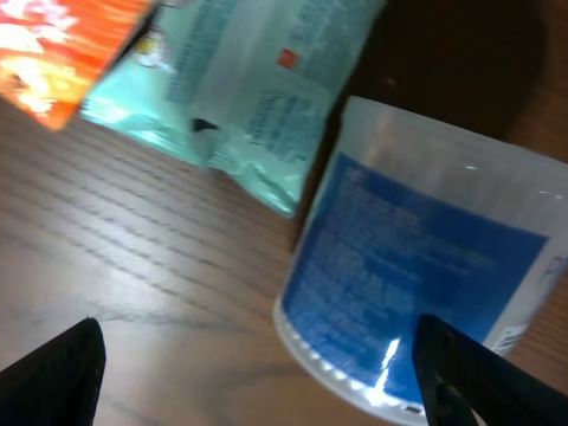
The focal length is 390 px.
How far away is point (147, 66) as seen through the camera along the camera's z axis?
0.384ft

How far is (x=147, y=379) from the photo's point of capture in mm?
187

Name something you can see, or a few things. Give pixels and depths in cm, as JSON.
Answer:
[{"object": "mint packet", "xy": [245, 96], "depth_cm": 12.7}, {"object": "blue-labelled cup", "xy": [415, 278], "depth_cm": 10.5}]

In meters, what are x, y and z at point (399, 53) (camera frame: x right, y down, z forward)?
(0.045, -0.063, 0.155)

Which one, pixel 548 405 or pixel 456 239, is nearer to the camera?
pixel 548 405

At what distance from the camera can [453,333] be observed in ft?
0.287

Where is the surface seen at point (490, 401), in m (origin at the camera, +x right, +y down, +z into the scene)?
(0.038, 0.035, 0.073)

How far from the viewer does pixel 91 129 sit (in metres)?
0.147

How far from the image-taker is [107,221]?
0.160 metres

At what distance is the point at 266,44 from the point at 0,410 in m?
0.114

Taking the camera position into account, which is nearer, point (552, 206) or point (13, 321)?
point (552, 206)

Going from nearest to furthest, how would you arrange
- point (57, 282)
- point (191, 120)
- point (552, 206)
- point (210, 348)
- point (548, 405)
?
point (548, 405), point (552, 206), point (191, 120), point (57, 282), point (210, 348)

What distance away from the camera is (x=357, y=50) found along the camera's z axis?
0.137 metres

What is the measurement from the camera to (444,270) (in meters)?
0.103

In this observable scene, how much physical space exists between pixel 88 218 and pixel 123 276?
3.1cm

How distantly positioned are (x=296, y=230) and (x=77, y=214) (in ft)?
0.312

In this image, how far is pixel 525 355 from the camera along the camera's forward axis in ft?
0.697

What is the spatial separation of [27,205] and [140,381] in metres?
0.101
